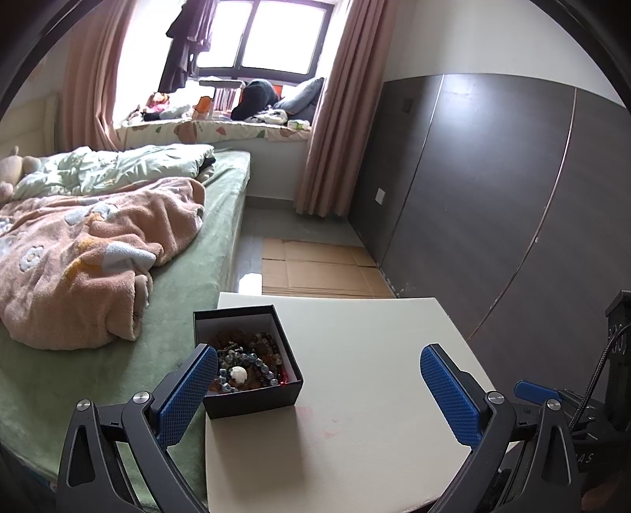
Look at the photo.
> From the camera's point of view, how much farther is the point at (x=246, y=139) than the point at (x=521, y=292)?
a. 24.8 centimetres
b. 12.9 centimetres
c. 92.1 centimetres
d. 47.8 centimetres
c. 92.1 centimetres
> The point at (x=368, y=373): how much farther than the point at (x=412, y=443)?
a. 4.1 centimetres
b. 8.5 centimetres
b. 8.5 centimetres
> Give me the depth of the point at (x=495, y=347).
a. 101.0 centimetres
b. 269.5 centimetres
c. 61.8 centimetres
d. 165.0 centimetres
c. 61.8 centimetres
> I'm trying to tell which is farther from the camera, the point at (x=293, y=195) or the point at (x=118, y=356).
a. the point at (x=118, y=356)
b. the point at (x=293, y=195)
b. the point at (x=293, y=195)
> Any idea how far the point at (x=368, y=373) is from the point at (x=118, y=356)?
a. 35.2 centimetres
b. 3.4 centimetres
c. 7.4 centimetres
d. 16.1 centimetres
a. 35.2 centimetres
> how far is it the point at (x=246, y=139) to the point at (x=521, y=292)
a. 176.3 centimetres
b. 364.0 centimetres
a. 176.3 centimetres
